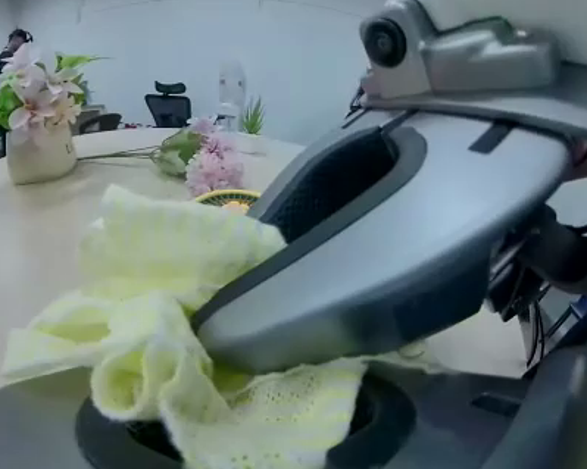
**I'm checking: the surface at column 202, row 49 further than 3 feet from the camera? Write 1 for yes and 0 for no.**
1

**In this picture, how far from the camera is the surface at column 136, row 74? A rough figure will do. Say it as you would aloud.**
Seven feet.

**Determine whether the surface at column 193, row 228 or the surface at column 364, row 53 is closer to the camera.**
The surface at column 193, row 228.

